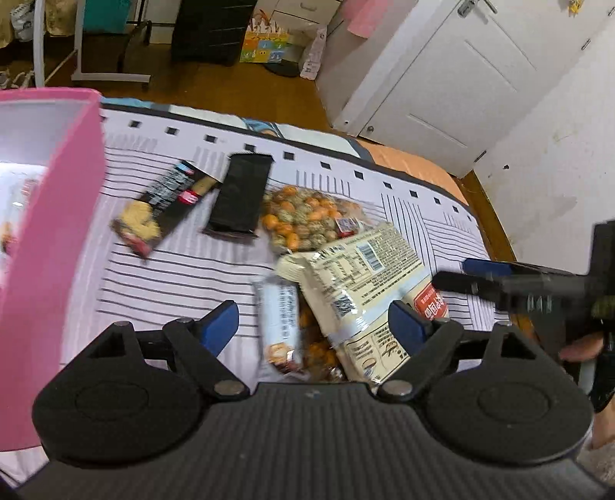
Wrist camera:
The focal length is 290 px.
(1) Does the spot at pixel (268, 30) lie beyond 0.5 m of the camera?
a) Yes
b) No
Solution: a
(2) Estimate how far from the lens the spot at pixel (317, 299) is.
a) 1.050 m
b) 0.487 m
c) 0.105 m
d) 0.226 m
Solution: d
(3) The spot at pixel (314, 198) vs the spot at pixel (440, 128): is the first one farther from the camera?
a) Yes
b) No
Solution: b
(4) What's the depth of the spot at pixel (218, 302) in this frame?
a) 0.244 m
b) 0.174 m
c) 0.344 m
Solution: a
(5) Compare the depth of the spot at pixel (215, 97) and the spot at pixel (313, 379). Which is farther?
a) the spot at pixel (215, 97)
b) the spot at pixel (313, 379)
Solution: a
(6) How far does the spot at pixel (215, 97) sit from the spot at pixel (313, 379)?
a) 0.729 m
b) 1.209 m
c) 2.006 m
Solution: b
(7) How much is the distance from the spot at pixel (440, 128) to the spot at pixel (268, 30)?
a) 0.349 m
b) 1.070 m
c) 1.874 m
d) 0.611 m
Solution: b
